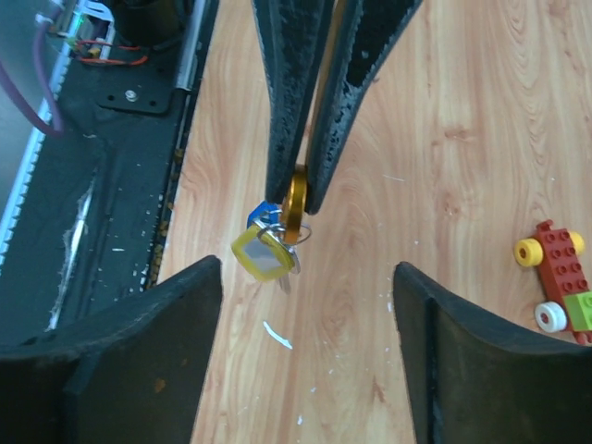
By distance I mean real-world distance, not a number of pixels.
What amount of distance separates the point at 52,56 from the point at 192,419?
1.424 ft

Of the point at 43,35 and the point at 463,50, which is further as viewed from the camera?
the point at 463,50

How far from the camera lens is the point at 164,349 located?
0.10 metres

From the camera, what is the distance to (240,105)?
420mm

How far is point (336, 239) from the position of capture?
383 millimetres

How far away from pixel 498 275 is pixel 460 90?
218 mm

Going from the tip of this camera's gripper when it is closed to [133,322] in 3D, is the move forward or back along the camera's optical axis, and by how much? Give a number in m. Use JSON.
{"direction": "back", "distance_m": 0.058}

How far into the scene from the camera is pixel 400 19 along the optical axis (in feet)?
0.25

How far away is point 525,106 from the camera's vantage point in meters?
0.45

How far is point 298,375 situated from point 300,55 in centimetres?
31.0

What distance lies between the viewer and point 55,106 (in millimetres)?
395

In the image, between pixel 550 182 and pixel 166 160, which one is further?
pixel 550 182

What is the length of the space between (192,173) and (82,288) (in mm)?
139

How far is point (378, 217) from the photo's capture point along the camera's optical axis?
393 mm

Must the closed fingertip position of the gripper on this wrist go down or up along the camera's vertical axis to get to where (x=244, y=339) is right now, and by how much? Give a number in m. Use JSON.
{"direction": "down", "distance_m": 0.085}

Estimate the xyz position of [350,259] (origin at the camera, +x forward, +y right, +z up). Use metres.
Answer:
(0.378, 0.052, -0.036)

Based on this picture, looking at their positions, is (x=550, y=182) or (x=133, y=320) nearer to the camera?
(x=133, y=320)

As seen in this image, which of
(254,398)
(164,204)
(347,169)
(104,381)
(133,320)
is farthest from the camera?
(347,169)

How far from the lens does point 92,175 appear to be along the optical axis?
38.1 cm

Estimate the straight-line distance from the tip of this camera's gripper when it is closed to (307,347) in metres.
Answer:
0.22

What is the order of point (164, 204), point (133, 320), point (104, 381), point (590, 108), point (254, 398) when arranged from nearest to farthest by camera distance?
1. point (104, 381)
2. point (133, 320)
3. point (254, 398)
4. point (164, 204)
5. point (590, 108)

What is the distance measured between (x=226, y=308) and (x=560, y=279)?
312 mm

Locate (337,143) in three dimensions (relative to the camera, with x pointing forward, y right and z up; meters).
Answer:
(0.094, 0.010, 0.019)

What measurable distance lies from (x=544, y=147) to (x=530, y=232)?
4.30 inches

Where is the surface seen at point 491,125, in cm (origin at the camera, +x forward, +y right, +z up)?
(43.8, 22.4, 11.1)

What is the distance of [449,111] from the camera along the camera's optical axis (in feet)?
1.44

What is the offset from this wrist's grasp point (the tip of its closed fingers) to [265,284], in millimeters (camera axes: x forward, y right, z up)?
(215, -32, -40)
